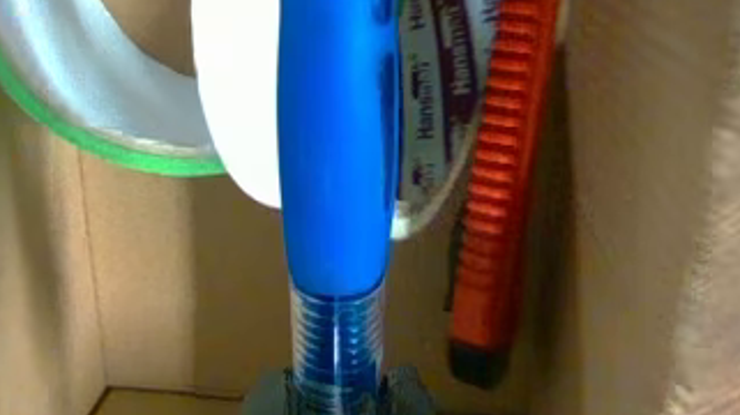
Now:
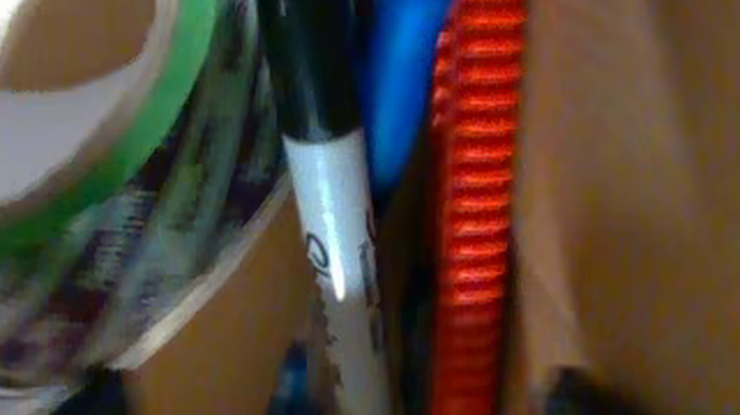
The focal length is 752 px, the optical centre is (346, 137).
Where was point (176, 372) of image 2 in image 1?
hidden
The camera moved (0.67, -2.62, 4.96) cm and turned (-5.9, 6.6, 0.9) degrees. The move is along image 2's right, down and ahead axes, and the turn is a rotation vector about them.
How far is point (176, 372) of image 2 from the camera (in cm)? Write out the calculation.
Match in image 1: hidden, so can't triangulate
Estimated depth ≈ 16.8 cm
